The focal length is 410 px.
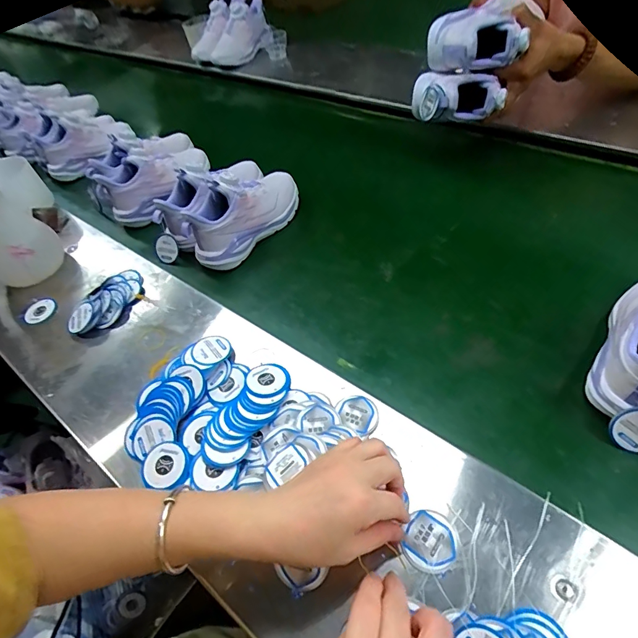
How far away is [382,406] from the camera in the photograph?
443mm

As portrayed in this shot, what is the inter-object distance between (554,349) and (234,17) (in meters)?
0.965

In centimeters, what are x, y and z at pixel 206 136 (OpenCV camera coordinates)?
(-28.2, -45.6, 101.3)

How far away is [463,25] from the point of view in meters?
0.579

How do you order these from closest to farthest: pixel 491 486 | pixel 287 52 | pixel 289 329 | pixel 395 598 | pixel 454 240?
pixel 395 598 < pixel 491 486 < pixel 289 329 < pixel 454 240 < pixel 287 52

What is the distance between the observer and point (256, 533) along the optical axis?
293 mm

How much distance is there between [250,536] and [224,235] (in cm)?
42.5

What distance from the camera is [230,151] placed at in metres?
1.082

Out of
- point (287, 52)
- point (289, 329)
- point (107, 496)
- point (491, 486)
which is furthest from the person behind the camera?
point (287, 52)

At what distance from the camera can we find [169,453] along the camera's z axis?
42.9 cm

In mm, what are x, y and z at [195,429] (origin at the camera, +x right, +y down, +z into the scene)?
(-136, 121, 445)

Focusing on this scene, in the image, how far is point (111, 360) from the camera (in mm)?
531

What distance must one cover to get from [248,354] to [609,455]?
39.9cm

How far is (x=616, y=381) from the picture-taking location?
0.393 metres

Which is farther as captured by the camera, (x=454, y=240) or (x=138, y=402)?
(x=454, y=240)

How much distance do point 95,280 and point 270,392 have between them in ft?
1.166

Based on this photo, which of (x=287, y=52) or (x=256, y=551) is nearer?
(x=256, y=551)

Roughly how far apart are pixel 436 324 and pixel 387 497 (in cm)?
25.7

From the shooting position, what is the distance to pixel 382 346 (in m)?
0.508

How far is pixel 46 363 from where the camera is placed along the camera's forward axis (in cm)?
53.4

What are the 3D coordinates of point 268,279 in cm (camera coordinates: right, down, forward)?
(-7.7, -6.0, 61.9)

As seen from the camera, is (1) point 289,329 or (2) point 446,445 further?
(1) point 289,329

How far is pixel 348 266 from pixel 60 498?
0.416 m
